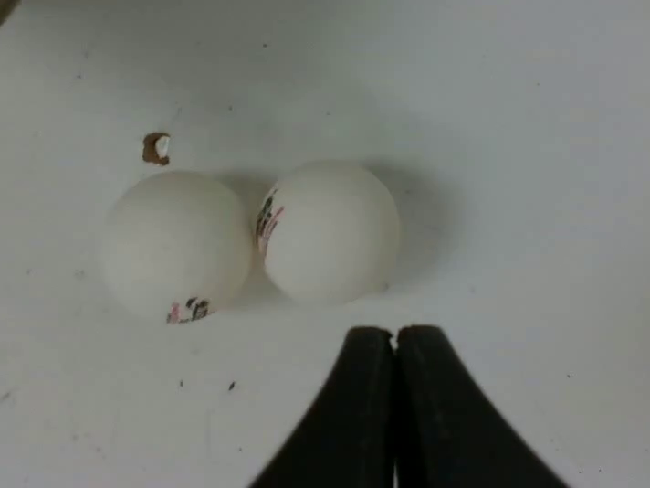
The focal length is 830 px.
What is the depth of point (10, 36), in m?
0.239
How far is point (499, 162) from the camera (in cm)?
26.3
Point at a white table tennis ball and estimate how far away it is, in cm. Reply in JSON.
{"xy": [328, 219], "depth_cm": 21.5}
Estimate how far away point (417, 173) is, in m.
0.258
